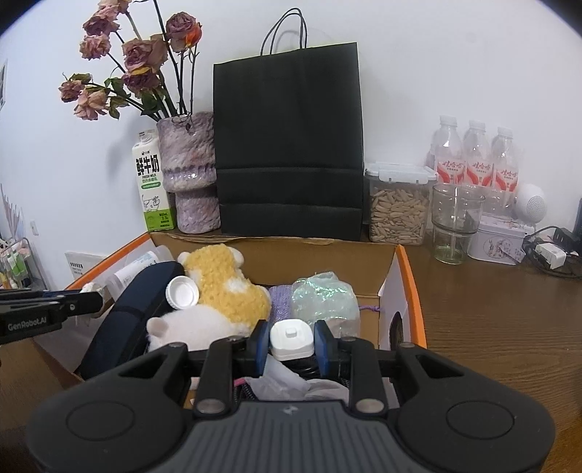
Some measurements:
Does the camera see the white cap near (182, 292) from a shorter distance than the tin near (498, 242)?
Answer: yes
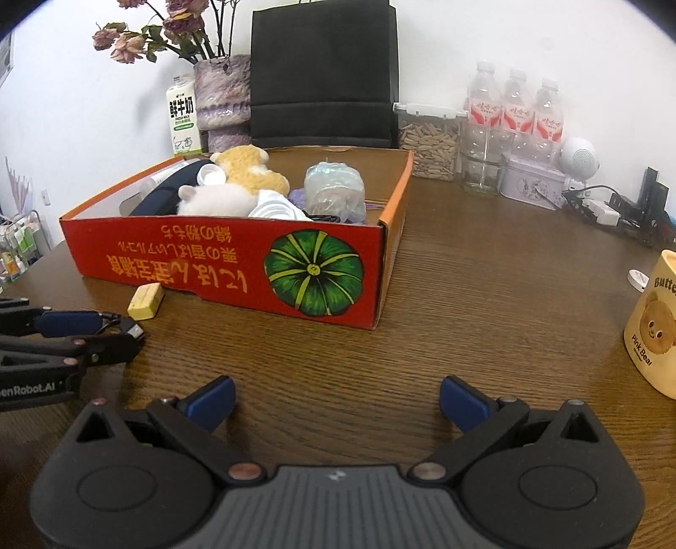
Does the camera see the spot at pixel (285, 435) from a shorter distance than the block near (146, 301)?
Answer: yes
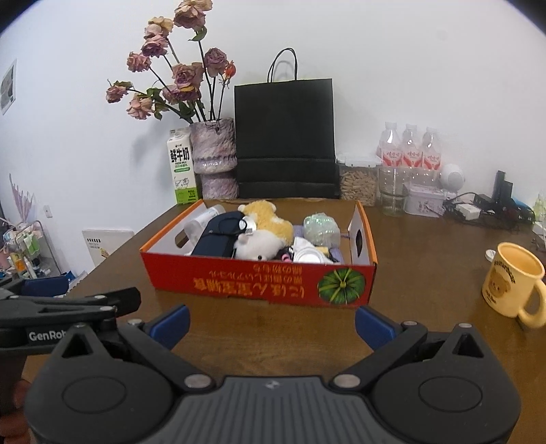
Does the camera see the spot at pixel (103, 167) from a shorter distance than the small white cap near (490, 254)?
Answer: no
